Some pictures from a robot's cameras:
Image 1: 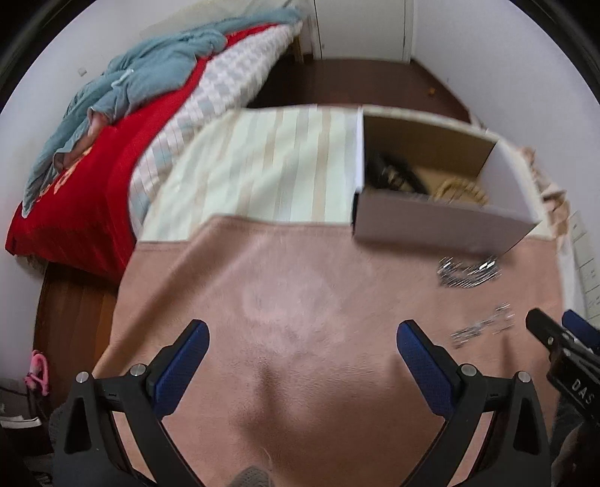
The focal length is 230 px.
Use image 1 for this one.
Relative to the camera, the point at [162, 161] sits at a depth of 29.7 cm.
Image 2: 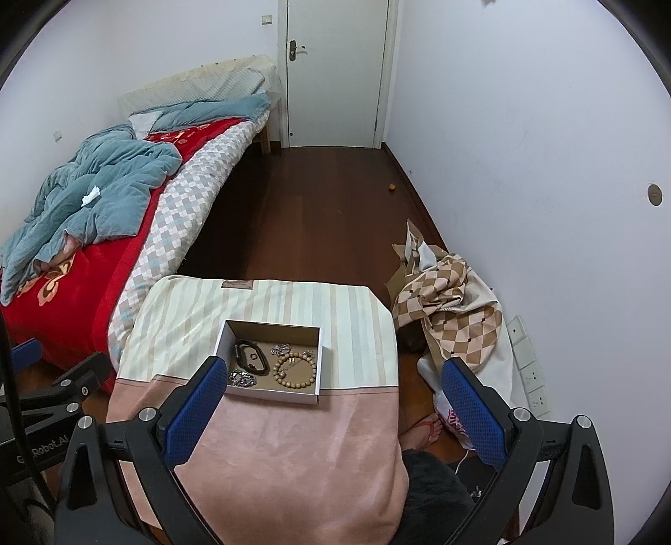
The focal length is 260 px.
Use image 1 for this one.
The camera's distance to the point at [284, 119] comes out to 31.6 cm.
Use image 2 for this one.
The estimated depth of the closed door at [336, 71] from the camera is 158.0 cm.
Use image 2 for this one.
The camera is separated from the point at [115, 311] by 45.0 cm.
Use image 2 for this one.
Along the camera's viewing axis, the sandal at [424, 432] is 71.4 cm out.
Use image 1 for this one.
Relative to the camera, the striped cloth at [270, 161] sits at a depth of 27.1 cm.
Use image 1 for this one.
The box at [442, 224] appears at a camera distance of 16.2 cm.
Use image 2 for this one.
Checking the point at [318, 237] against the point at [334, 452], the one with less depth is the point at [334, 452].
